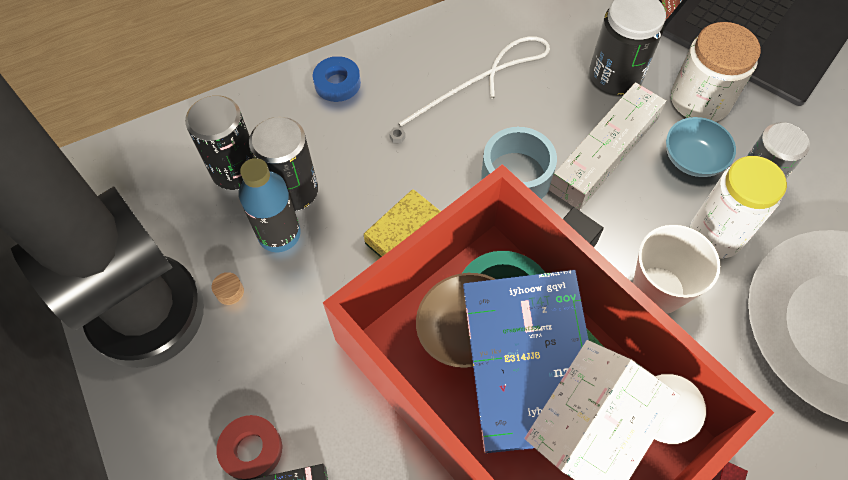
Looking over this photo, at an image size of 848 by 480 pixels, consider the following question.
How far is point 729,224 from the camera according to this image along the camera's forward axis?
84.5 cm

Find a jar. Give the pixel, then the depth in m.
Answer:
[740,204], 0.815 m

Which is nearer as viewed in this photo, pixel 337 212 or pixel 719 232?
pixel 719 232

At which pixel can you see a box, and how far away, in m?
[601,416], 0.641 m

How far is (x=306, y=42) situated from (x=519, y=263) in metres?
1.27

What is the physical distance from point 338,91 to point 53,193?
49.2cm

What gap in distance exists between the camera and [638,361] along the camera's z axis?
850 mm

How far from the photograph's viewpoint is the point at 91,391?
84.8cm

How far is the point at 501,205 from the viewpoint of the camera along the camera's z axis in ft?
2.90

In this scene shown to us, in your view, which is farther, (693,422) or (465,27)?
(465,27)

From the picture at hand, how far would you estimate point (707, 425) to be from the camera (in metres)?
0.81

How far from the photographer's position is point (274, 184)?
829mm

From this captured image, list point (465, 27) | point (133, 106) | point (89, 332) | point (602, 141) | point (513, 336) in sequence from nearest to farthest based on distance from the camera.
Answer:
point (513, 336), point (89, 332), point (602, 141), point (465, 27), point (133, 106)

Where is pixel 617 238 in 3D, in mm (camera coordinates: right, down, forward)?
(246, -2, 934)

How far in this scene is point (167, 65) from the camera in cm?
190.1

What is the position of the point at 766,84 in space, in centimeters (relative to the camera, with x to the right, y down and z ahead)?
(48.1, -21.8, 103.1)

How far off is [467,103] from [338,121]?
18.2cm

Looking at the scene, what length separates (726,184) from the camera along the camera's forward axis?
0.82 metres

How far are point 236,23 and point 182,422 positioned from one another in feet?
4.59
